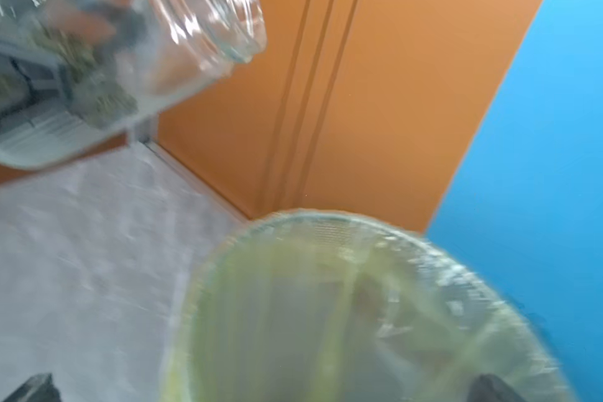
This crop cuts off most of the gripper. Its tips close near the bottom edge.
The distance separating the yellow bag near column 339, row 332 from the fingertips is 32.3 centimetres.
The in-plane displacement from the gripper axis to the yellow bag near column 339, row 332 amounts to 7.0 centimetres to the right and 22.4 centimetres down.
